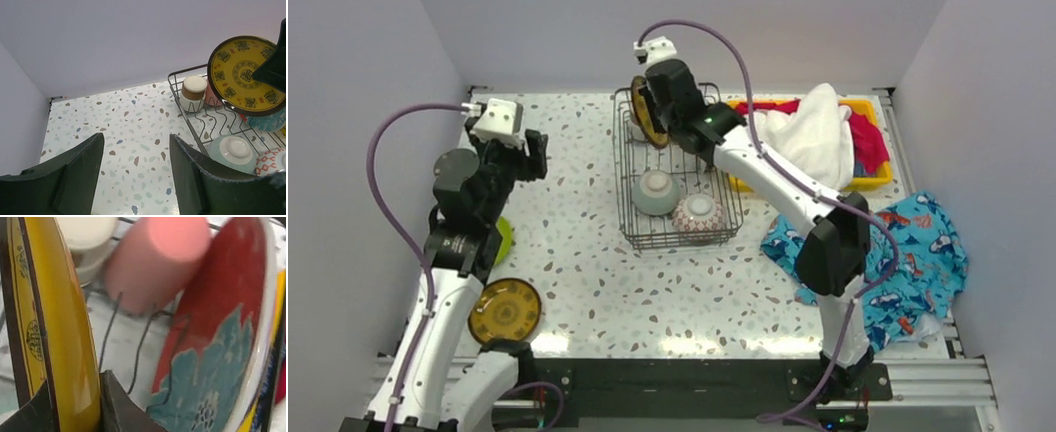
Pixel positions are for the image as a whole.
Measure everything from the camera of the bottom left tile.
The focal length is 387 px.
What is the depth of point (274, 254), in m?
0.20
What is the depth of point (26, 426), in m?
0.09
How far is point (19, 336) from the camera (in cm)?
21.4
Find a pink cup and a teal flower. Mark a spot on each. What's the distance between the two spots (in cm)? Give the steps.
Pink cup: at (162, 253), depth ≈ 29.2 cm
Teal flower: at (216, 343), depth ≈ 29.1 cm
Offset across the image ≈ 7.9 cm
Depth offset = 29.2 − 29.1 = 0.1 cm
Distance = √(offset across the image² + depth offset²) = √(7.9² + 0.1²) = 7.9 cm
